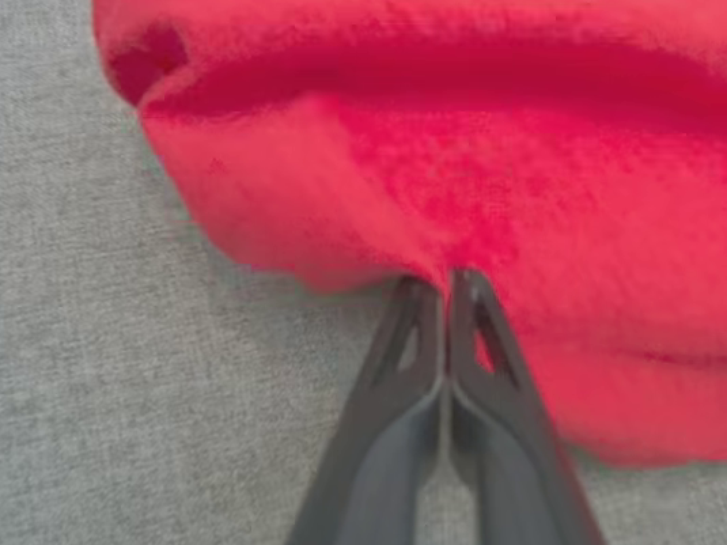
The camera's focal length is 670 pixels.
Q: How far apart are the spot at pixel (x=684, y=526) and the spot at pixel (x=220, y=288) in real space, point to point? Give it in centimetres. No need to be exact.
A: Close to 12 centimetres.
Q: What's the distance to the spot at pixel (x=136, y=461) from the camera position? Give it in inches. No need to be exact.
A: Roughly 6 inches from the viewpoint.
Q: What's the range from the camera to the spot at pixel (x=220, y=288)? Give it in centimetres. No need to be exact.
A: Estimated at 16 centimetres.
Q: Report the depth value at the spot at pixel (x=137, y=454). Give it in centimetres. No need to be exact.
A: About 15 centimetres from the camera.
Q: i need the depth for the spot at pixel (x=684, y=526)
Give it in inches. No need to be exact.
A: Estimated at 6 inches.
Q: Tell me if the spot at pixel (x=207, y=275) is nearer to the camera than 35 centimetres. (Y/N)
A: Y.
